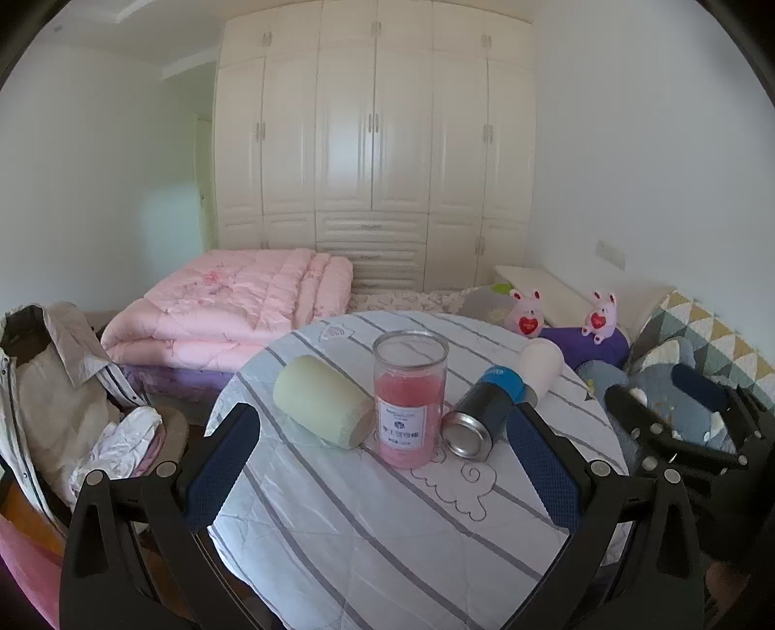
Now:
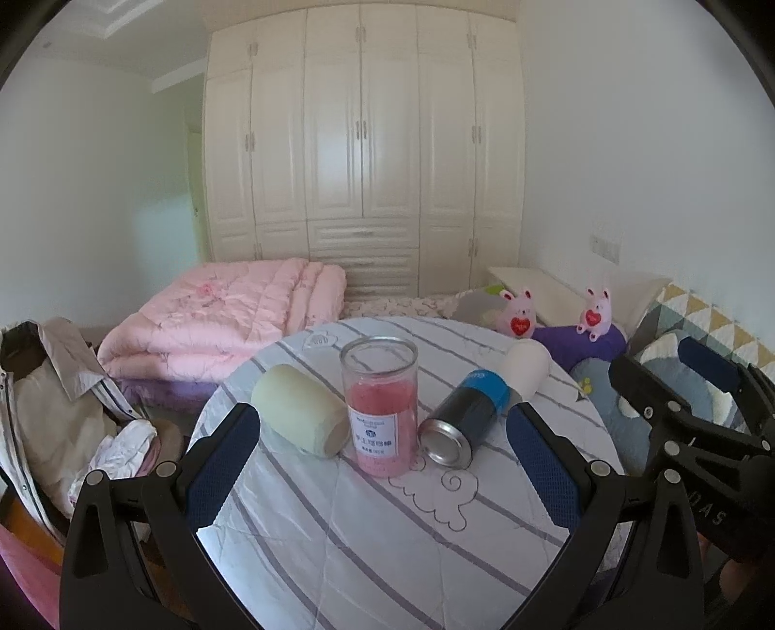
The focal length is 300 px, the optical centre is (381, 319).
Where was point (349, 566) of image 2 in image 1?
[376, 556]
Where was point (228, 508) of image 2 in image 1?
[250, 501]
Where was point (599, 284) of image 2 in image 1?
[605, 288]
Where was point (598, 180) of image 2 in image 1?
[607, 185]
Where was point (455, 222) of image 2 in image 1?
[462, 219]
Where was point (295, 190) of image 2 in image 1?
[304, 181]
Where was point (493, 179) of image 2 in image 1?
[503, 178]
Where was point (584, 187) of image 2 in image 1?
[593, 192]
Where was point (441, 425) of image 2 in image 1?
[464, 418]
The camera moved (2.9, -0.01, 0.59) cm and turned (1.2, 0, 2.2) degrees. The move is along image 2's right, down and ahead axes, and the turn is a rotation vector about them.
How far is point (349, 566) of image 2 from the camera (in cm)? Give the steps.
In image 1: (376, 556)
Lens distortion: too large to triangulate
Estimated depth ~ 18.0 cm
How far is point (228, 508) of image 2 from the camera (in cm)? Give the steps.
In image 1: (250, 501)
Lens distortion: too large to triangulate
Estimated depth ~ 21.8 cm
